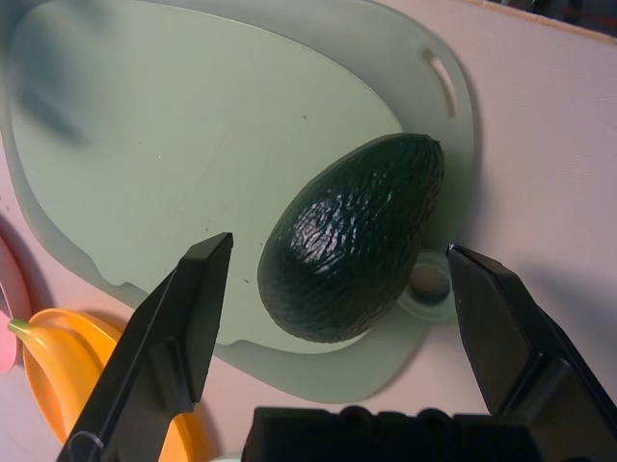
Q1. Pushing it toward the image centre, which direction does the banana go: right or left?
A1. right

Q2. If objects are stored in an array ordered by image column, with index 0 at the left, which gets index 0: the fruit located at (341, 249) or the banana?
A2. the banana

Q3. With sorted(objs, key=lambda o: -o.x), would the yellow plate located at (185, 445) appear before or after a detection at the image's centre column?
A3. after

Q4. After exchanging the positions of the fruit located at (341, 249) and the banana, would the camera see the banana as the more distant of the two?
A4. no

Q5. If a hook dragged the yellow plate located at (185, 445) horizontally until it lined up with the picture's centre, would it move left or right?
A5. right

